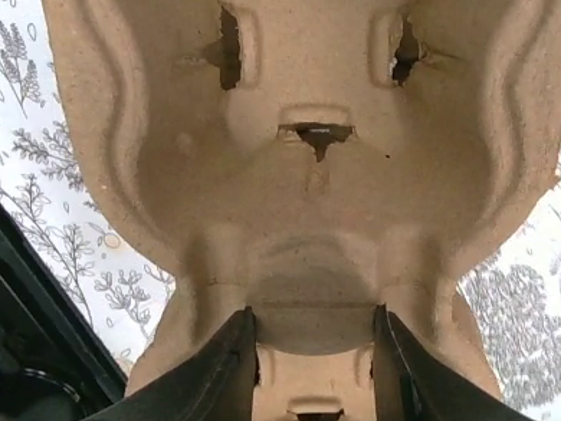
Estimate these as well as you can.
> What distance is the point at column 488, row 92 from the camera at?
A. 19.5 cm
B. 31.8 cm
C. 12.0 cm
C
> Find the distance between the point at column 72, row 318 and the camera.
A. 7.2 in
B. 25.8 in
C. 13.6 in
C
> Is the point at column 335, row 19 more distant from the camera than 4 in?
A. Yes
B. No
A
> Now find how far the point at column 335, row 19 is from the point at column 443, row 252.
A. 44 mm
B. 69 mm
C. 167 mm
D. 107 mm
B
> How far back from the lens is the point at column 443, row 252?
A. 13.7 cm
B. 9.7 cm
A
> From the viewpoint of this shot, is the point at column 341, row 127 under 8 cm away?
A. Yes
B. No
B
